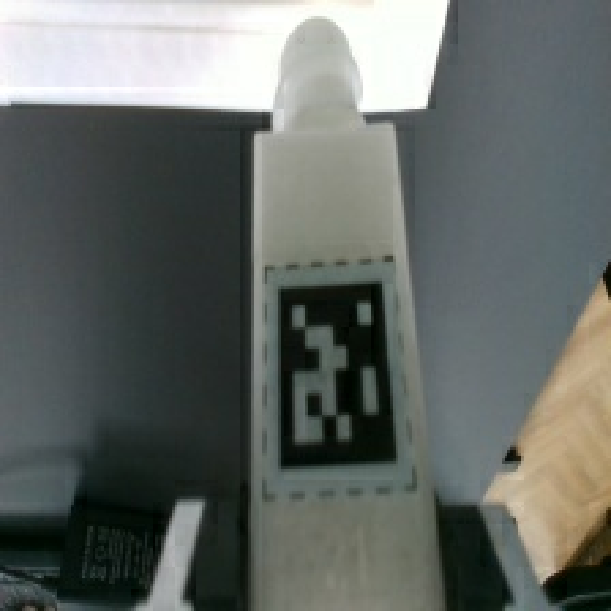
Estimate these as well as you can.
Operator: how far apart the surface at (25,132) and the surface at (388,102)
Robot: 18.2 cm.
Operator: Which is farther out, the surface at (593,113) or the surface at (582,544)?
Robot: The surface at (582,544).
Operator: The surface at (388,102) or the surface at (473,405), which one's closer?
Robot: The surface at (388,102).
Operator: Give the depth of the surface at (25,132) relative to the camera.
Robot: 22.0 cm.
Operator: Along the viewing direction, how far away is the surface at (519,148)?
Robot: 23.9 cm.
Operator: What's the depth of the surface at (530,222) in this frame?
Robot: 26.7 cm.
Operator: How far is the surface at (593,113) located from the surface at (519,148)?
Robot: 3.8 cm.
